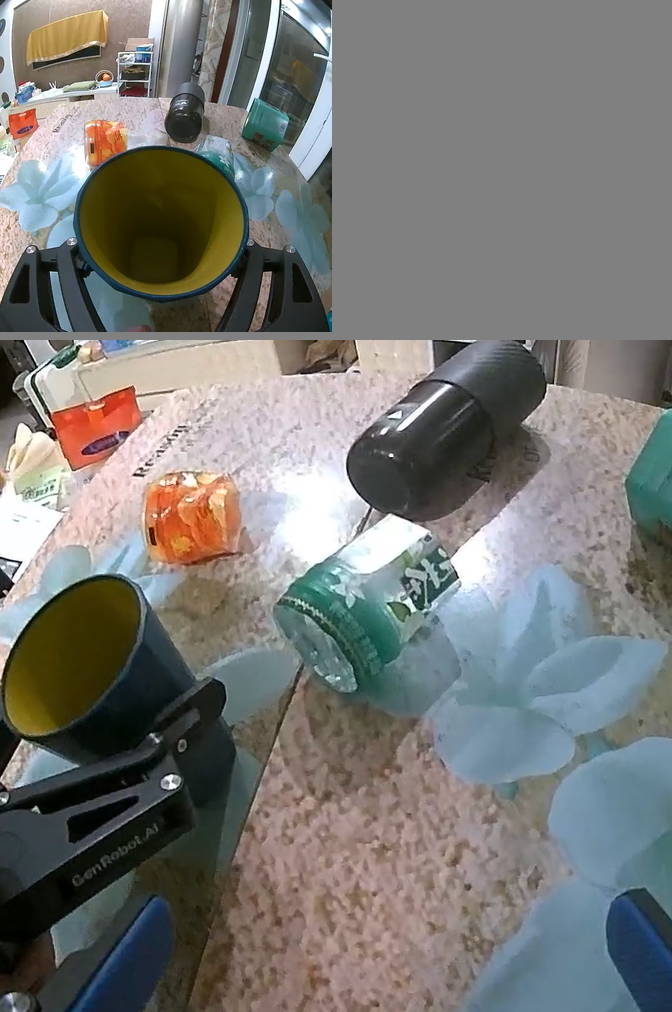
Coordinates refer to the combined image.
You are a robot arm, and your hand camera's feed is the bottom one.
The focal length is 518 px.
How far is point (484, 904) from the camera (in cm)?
23.3
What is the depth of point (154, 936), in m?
0.101
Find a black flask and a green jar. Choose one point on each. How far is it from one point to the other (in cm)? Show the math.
Black flask: pixel (443, 417), depth ≈ 28.4 cm
Green jar: pixel (367, 607), depth ≈ 23.5 cm
Offset in the image plane ≈ 15.4 cm
Depth offset = 28.4 - 23.5 = 4.9 cm
Distance = √(offset in the image plane² + depth offset²) = √(15.4² + 4.9²) = 16.2 cm
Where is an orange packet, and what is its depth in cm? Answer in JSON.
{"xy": [190, 518], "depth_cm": 29.3}
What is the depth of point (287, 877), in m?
0.247
